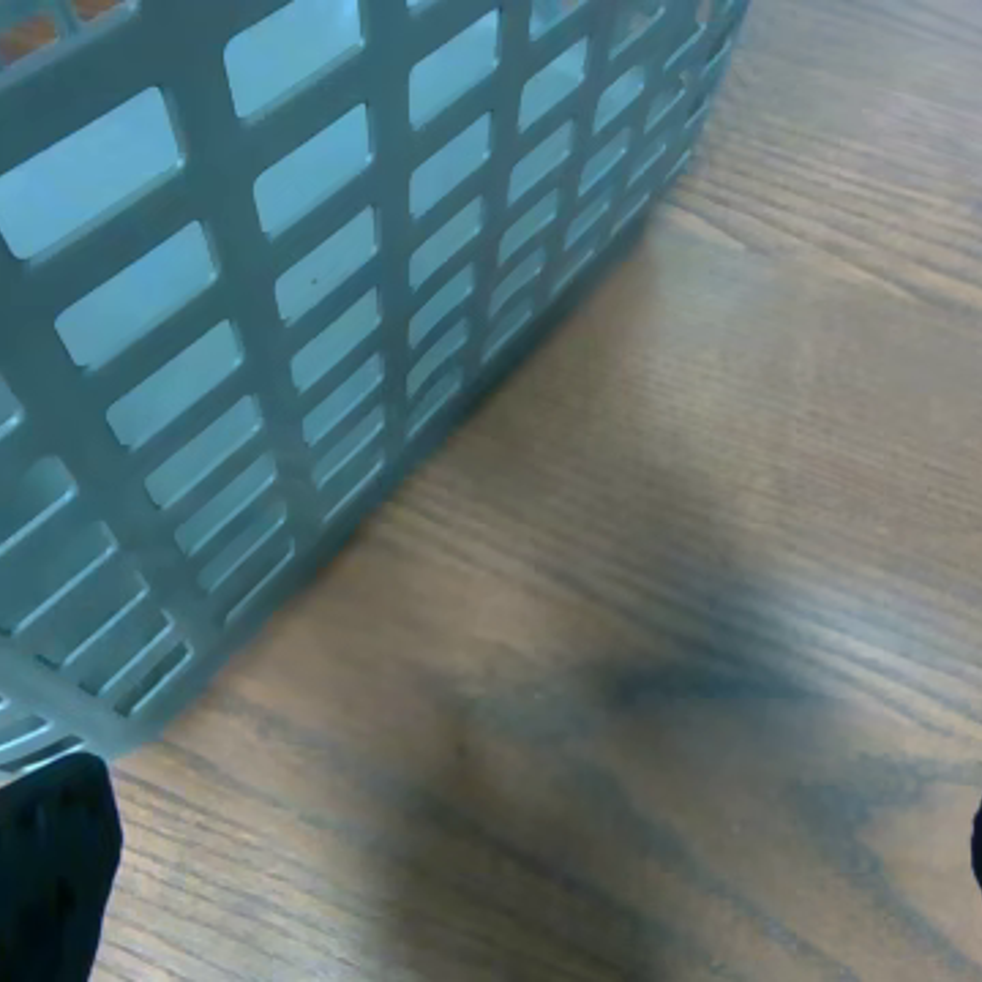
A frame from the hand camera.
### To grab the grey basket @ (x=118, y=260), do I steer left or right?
left

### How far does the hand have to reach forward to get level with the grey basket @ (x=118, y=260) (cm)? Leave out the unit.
5.5

